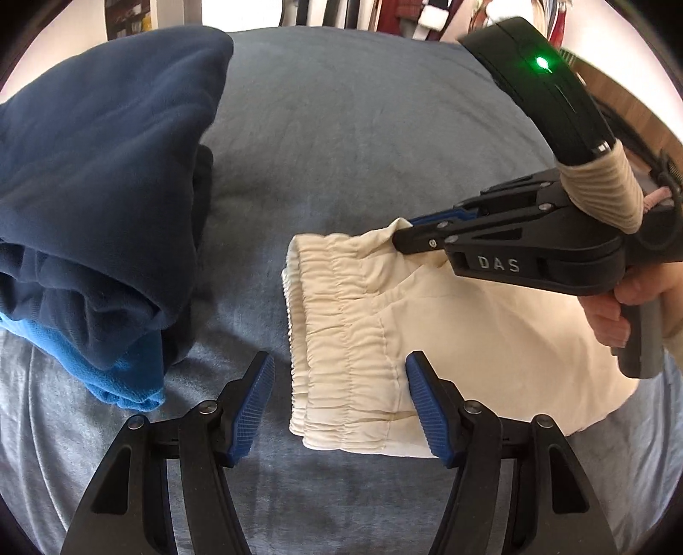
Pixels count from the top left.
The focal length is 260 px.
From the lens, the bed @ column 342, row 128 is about 252 mm away.
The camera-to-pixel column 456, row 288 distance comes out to 147 mm.
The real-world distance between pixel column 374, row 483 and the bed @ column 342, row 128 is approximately 316 mm.
